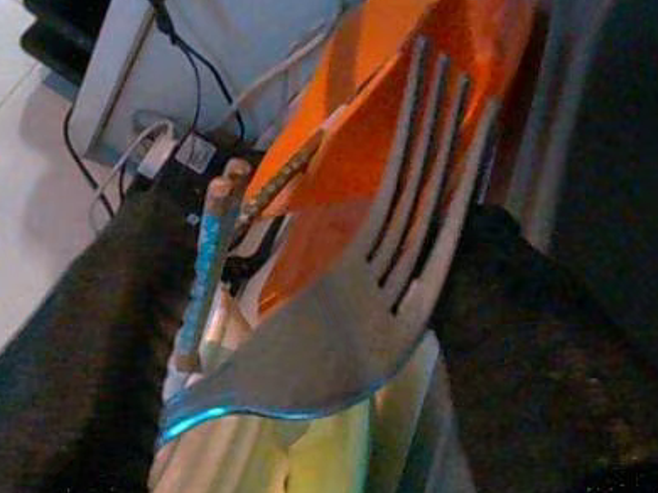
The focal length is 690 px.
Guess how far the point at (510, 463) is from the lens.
7 centimeters
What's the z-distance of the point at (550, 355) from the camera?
7 centimeters
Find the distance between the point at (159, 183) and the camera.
67 centimeters
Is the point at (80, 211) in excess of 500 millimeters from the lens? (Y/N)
Y
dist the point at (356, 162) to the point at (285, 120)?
35 centimeters
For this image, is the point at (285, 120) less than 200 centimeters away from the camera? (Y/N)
Y
